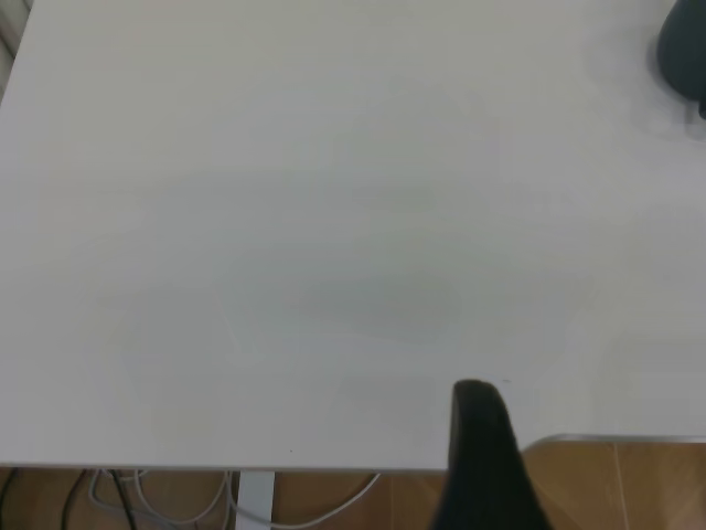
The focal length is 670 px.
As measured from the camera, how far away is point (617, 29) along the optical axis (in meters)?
0.600

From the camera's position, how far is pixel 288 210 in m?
0.531

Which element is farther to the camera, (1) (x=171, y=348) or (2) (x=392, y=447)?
(1) (x=171, y=348)

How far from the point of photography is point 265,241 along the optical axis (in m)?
0.520

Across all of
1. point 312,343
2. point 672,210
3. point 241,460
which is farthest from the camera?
point 672,210

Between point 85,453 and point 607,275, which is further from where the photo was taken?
point 607,275

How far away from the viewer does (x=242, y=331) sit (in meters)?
0.489

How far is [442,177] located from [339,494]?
33.55 inches

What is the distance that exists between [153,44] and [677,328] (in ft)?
1.609

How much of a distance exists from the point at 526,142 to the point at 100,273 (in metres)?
0.349

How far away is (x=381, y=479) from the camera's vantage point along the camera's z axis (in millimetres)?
1249

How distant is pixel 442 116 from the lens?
0.566 meters

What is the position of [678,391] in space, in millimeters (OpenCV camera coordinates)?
(216, 80, 462)

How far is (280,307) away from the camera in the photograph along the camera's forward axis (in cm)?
49.6

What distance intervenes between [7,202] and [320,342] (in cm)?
27.8

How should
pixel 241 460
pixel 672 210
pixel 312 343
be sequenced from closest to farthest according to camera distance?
pixel 241 460 < pixel 312 343 < pixel 672 210

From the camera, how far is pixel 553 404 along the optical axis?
0.461 m

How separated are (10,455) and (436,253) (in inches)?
12.87

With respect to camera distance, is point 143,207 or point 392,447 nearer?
point 392,447

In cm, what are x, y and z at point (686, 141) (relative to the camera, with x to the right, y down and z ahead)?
(26.2, -10.5, 54.8)

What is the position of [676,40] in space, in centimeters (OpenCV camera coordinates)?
(25.0, -18.4, 54.0)

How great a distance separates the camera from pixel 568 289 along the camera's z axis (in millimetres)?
496

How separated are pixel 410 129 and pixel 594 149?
0.485ft
